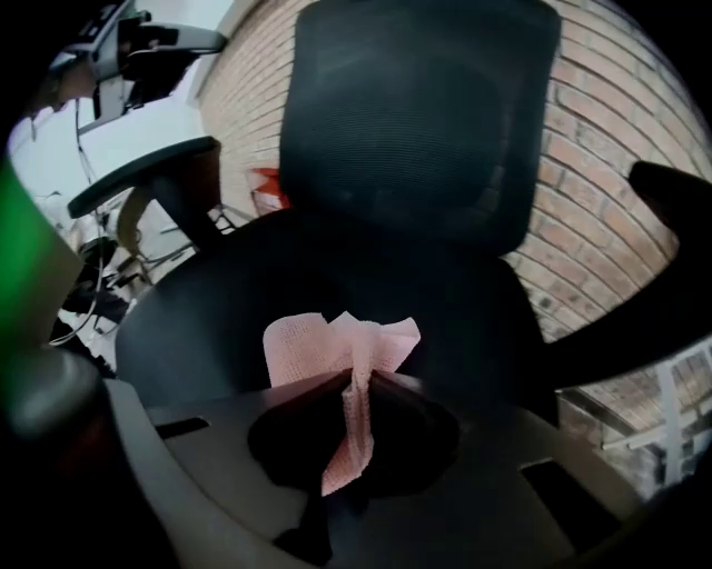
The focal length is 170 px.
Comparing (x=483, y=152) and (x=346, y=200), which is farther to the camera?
(x=346, y=200)

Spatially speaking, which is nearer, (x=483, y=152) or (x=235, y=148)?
(x=483, y=152)

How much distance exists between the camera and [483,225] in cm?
23.3

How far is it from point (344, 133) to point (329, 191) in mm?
113

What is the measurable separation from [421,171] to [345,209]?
0.526 feet

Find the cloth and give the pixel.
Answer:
(339, 346)

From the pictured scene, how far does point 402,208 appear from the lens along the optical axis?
28.4 cm

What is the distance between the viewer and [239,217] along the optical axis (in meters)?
1.682

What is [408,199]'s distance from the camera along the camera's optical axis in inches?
10.68

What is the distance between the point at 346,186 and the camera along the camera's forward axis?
29.5cm

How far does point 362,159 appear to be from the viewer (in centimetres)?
25.7

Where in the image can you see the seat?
(445, 290)

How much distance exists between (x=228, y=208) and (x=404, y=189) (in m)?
2.581

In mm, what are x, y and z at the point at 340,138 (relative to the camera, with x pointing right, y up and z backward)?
(-29, 248, -242)

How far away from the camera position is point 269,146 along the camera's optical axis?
71.8cm

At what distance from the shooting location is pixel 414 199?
0.268 meters

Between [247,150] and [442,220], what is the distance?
4.453 feet

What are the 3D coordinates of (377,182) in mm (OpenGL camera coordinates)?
(36, 173, -273)

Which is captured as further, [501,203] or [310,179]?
[310,179]
